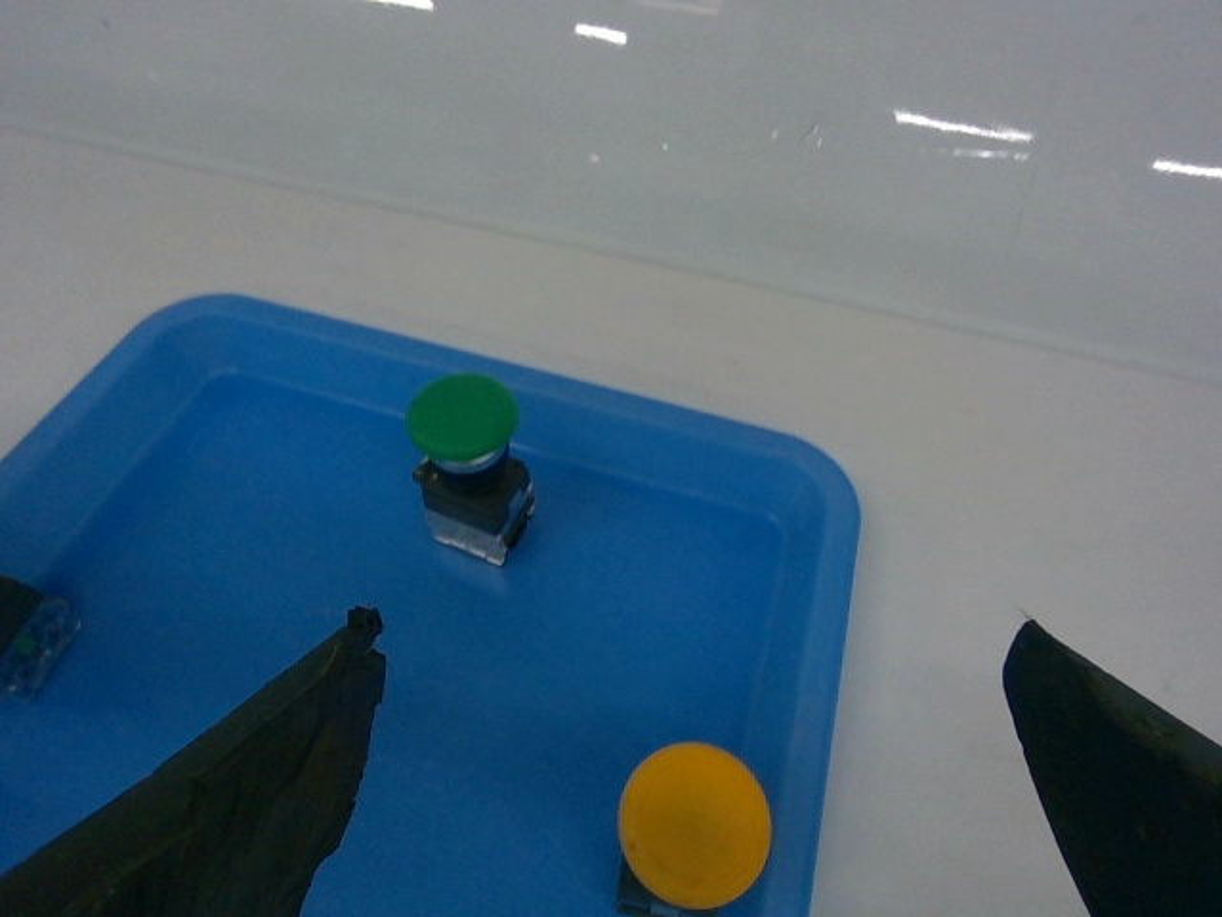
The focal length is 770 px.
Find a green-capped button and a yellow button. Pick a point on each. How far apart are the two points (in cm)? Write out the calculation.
Green-capped button: pixel (463, 423), depth ≈ 27.1 cm
Yellow button: pixel (692, 828), depth ≈ 19.6 cm
Offset across the image ≈ 13.2 cm
Depth offset = 27.1 - 19.6 = 7.5 cm
Distance = √(offset across the image² + depth offset²) = √(13.2² + 7.5²) = 15.2 cm
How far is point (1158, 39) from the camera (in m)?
0.366
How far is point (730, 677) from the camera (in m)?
0.300
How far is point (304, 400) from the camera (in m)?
0.375
